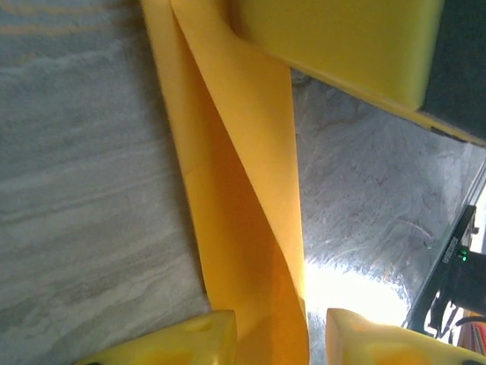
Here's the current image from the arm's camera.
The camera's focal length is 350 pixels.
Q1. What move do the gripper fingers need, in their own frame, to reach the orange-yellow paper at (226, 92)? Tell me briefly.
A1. Move the gripper 0.5 inches to the left, 2.3 inches up and 0.5 inches forward.

